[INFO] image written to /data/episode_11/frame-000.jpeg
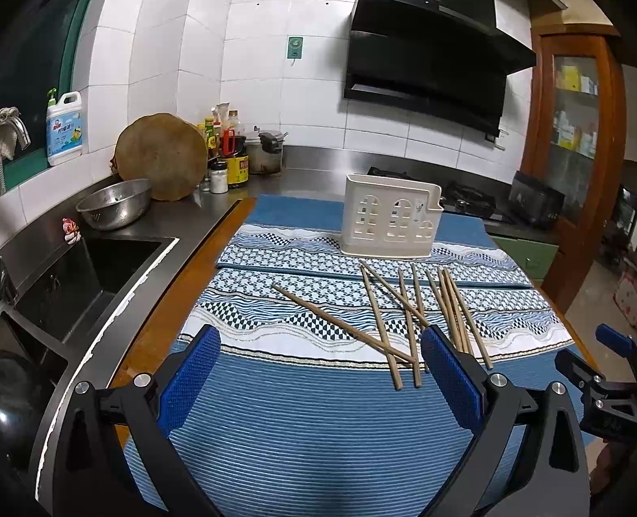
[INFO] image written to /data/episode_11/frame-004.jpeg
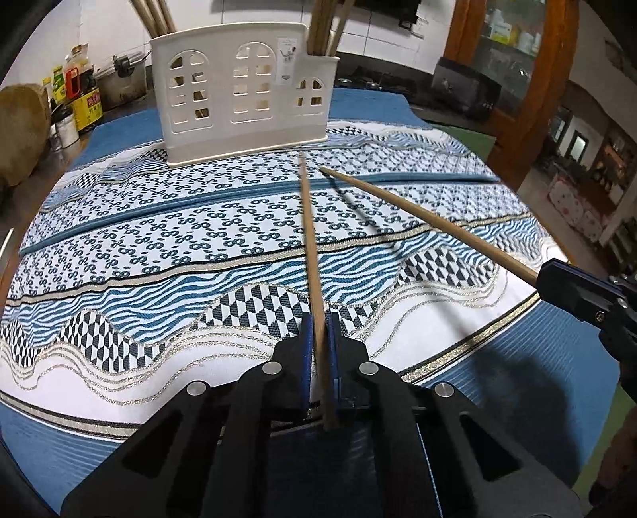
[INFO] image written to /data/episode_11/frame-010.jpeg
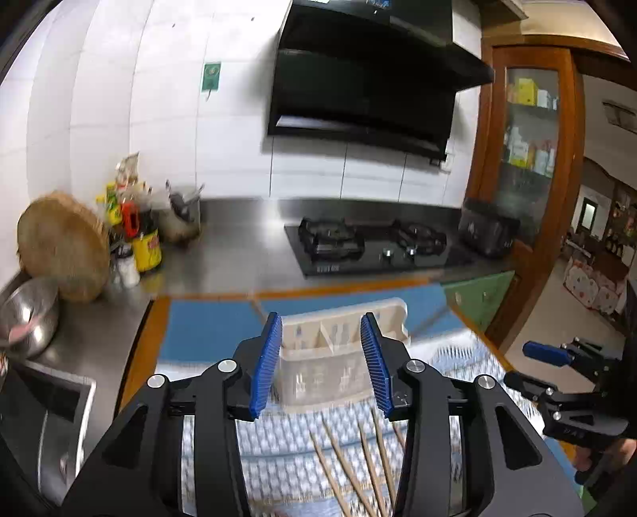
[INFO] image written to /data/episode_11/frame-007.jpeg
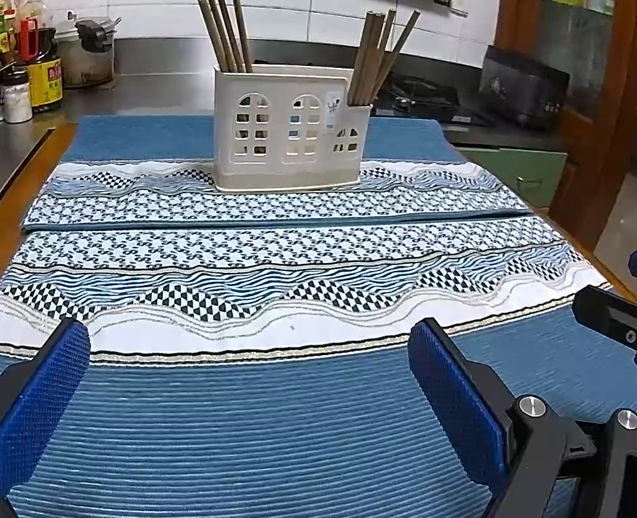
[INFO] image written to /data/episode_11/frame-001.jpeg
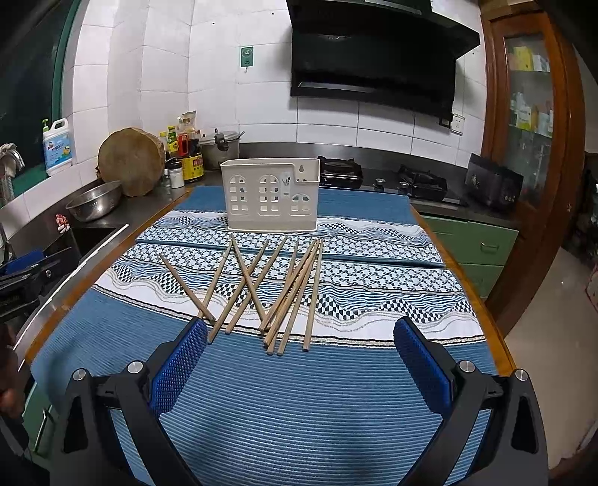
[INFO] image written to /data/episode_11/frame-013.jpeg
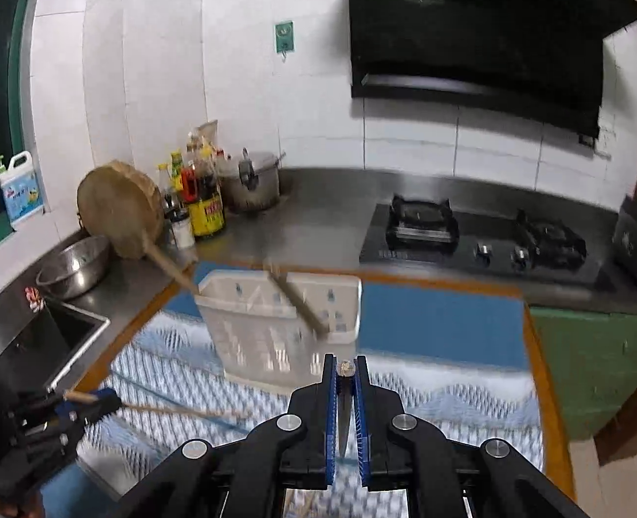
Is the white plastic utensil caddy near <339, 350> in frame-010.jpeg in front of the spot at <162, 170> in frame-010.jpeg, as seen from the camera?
Yes.
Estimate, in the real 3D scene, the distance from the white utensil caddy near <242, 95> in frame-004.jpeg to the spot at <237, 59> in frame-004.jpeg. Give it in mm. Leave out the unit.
40
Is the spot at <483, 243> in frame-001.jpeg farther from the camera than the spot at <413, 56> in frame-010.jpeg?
Yes.
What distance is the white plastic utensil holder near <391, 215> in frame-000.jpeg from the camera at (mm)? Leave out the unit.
430
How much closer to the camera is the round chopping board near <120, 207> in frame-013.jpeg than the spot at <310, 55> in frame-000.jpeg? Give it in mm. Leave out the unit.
179
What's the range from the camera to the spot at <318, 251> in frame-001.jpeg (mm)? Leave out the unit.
414
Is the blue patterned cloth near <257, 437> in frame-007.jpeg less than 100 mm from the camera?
No.
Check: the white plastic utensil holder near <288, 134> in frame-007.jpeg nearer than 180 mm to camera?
No.
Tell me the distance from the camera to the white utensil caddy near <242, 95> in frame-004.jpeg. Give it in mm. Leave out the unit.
191
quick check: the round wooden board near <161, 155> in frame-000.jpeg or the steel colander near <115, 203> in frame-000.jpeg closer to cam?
steel colander
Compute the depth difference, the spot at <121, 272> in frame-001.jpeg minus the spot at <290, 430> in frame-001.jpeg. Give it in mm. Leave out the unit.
176
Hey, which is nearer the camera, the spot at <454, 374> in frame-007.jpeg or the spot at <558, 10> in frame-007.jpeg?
spot at <454, 374> in frame-007.jpeg
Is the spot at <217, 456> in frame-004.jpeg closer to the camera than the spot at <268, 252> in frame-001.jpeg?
Yes.
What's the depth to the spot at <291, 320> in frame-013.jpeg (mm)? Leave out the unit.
309
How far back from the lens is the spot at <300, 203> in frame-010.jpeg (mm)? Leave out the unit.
1070
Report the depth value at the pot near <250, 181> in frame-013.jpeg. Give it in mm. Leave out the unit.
871
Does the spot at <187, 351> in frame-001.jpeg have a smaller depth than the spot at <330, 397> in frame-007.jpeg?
Yes.
